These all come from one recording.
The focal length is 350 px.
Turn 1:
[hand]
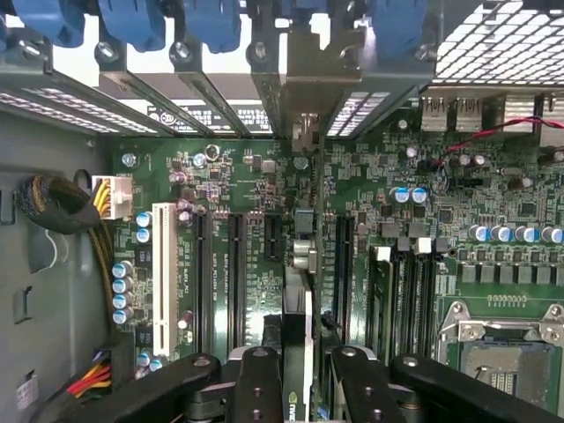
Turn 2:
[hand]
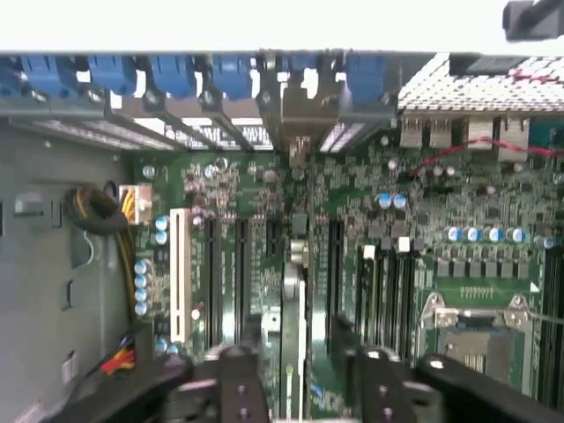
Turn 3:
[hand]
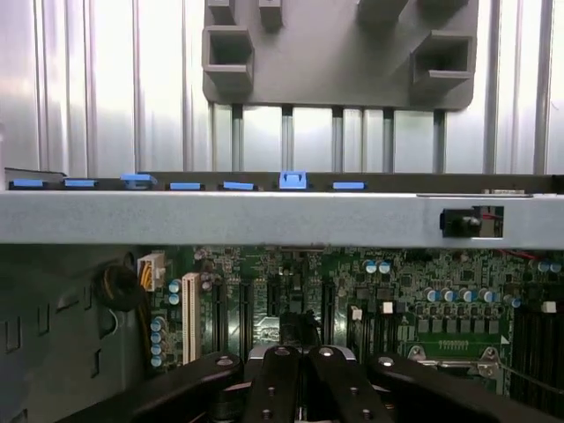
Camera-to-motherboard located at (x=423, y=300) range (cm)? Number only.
25.9

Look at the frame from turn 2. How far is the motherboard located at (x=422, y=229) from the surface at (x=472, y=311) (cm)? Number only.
6.3

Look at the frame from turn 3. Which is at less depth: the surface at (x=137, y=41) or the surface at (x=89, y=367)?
surface at (x=89, y=367)

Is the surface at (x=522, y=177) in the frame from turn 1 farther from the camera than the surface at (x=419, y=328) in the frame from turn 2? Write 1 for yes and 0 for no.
0

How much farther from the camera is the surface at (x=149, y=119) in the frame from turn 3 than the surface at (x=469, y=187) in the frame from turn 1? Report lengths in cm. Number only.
9.0

